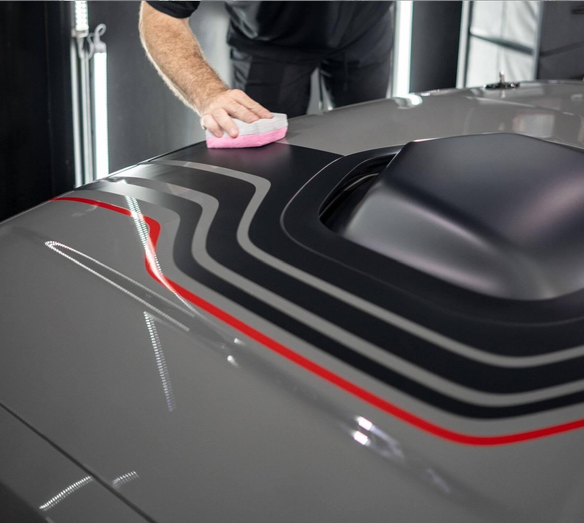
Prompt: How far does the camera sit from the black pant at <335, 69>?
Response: 231.0 centimetres.

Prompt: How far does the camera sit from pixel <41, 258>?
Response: 107.5 centimetres.

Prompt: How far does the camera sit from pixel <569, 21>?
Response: 278.7 centimetres.

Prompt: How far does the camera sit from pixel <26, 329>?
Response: 101.9 centimetres.

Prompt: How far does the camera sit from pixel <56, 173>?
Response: 290.8 centimetres.

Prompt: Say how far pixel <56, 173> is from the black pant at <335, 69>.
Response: 109.3 centimetres.

